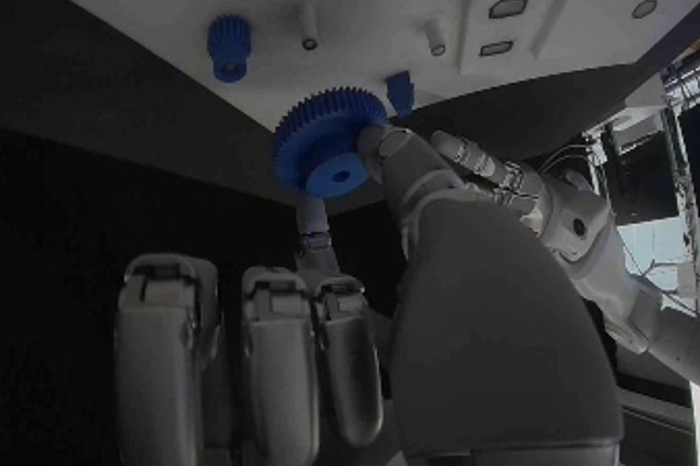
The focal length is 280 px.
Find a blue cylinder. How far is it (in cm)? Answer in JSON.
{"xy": [230, 44], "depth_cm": 10.4}
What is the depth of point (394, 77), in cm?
19.3
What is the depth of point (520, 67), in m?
0.21
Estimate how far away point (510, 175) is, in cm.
28.3
